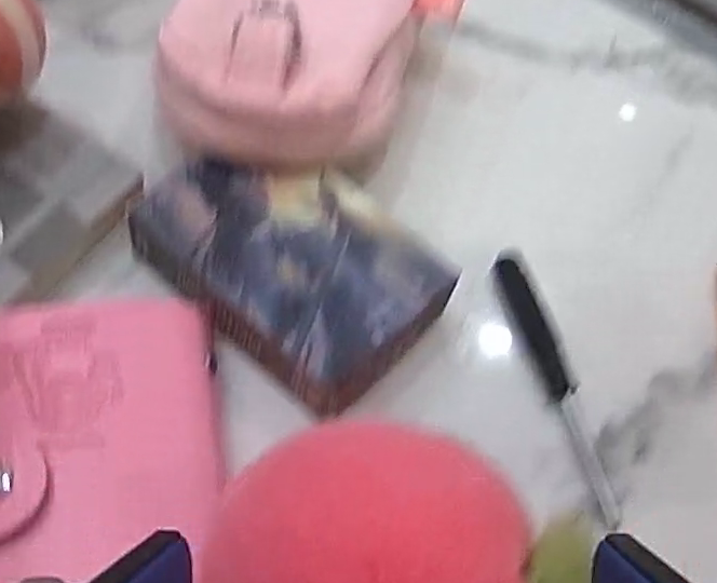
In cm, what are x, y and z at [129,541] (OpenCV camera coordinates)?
(-5.7, 6.1, 18.9)

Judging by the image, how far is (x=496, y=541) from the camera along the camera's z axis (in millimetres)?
154

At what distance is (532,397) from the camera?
0.248m

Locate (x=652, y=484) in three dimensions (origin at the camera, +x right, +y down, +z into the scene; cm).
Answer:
(9.2, 5.9, 23.7)

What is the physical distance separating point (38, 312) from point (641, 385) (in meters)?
0.189

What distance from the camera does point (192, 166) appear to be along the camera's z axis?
0.246 metres

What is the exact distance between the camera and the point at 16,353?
0.210 meters

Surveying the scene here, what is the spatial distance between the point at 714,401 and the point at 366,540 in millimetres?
160

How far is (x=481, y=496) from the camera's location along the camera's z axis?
15.9 centimetres

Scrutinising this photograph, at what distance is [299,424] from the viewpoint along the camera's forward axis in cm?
23.3

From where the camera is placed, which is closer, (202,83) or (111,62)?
(202,83)

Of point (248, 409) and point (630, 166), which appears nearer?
point (248, 409)

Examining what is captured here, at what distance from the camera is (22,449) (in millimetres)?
193

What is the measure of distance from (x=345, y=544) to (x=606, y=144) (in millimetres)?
220

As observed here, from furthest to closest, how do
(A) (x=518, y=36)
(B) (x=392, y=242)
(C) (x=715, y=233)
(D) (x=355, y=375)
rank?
(A) (x=518, y=36) → (C) (x=715, y=233) → (B) (x=392, y=242) → (D) (x=355, y=375)

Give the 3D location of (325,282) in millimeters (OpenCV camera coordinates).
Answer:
(-9, -3, 231)

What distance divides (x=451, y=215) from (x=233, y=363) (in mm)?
94

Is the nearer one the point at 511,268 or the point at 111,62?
the point at 511,268

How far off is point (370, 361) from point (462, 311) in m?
0.049

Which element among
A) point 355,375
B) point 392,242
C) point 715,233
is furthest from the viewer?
point 715,233

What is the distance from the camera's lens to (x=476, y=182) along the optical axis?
29.1 cm

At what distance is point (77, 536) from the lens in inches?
7.36

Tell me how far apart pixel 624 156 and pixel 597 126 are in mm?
17
